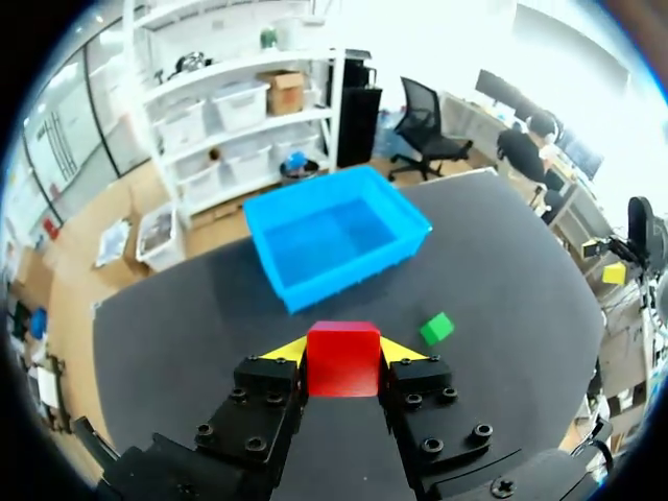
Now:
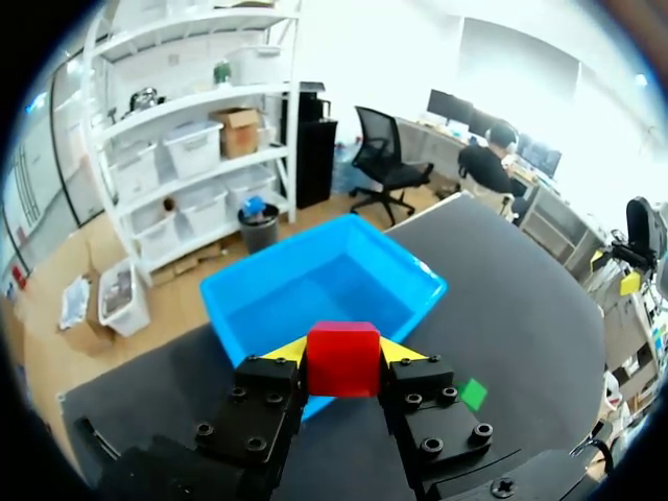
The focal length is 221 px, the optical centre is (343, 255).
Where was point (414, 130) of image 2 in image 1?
[461, 107]
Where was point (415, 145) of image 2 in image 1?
[461, 122]
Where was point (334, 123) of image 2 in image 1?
[379, 91]
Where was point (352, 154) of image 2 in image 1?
[395, 122]
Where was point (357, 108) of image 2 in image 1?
[402, 78]
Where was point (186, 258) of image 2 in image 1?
[226, 204]
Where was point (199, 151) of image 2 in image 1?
[246, 108]
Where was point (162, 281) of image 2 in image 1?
[201, 224]
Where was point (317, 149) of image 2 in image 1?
[361, 114]
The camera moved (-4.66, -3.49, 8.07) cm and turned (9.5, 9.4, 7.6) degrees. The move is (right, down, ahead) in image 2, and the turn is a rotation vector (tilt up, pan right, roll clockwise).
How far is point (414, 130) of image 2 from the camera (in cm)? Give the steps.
Match in image 1: (461, 107)
Lens distortion: too large to triangulate
Estimated depth ≈ 264.8 cm
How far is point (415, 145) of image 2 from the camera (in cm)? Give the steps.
Match in image 1: (461, 122)
Lens distortion: too large to triangulate
Estimated depth ≈ 279.7 cm
